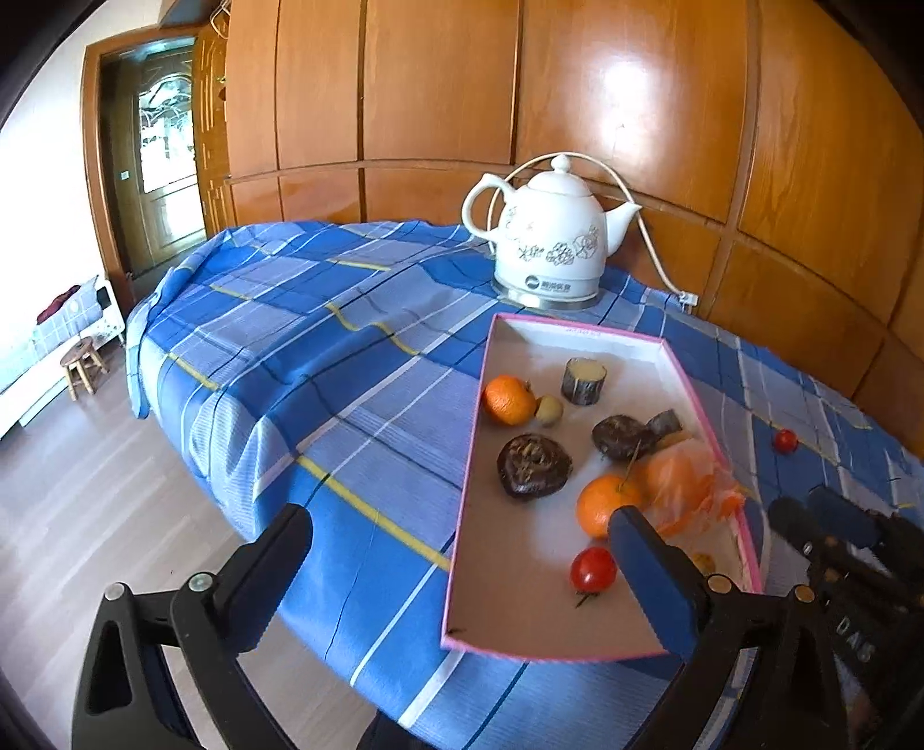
if the fingers only open to 10 centimetres, is the dark lumpy fruit located at (x=534, y=467) narrow enough for them?
Yes

The dark lumpy fruit located at (x=534, y=467) stays where it is. Does the tray located at (x=511, y=600) need to move up or down in the image to get there?
up

